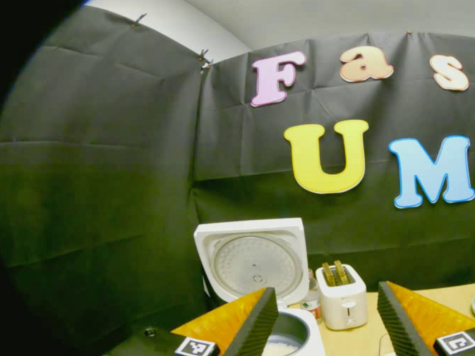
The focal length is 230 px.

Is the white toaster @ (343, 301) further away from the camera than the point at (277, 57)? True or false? False.
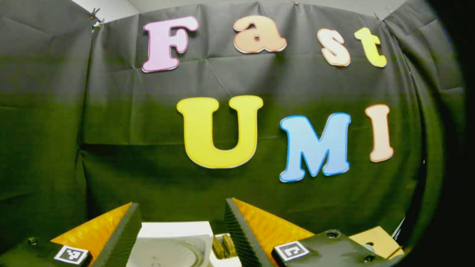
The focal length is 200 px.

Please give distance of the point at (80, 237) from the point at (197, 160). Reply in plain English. My estimate is 74.0 centimetres.
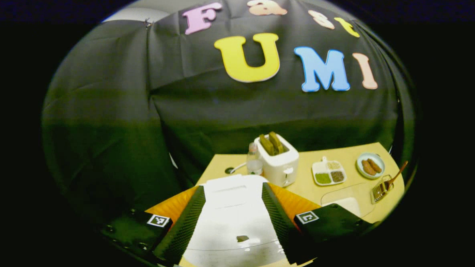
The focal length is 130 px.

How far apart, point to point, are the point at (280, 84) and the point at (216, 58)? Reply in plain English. I'd say 32.0 centimetres.
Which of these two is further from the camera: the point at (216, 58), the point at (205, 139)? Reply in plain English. It's the point at (205, 139).
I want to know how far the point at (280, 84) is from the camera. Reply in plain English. 50.3 centimetres or so.
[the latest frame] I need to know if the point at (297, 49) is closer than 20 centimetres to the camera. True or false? False.
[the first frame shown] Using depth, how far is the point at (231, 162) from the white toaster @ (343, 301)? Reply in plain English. I'd say 84.1 centimetres.
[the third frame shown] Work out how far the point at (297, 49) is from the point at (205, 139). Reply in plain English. Best guess: 69.4 centimetres.
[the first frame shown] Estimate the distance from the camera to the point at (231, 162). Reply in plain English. Its depth is about 111.1 centimetres.
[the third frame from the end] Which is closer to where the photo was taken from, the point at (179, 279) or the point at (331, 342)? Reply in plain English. Pretty sure it's the point at (331, 342).
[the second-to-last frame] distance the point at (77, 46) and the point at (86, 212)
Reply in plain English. 104.2 centimetres or so.
